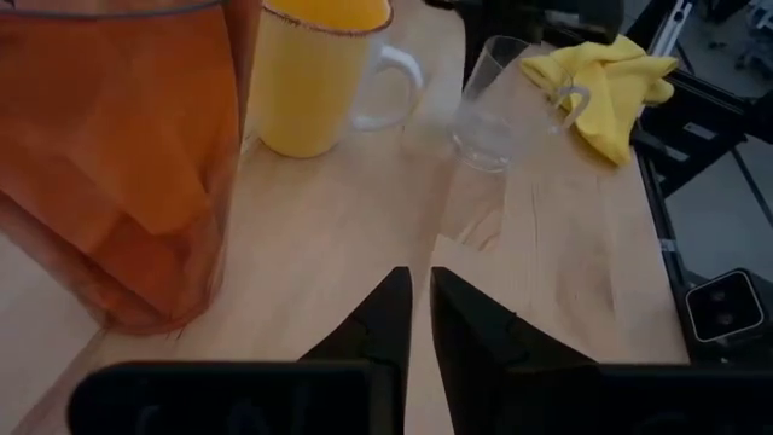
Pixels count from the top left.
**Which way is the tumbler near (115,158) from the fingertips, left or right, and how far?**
Left by 75mm.

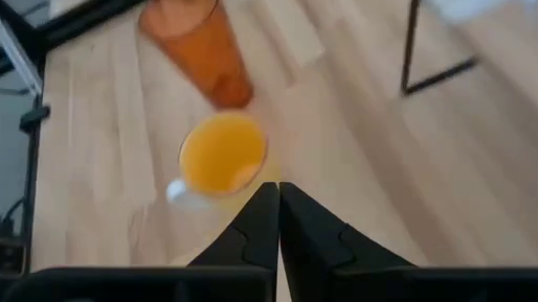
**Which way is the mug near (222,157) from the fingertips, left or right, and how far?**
Left by 37mm.

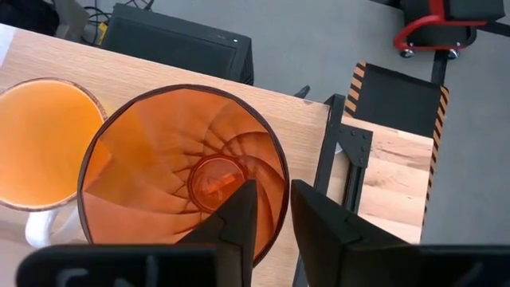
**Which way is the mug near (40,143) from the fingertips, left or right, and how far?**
Left by 151mm.

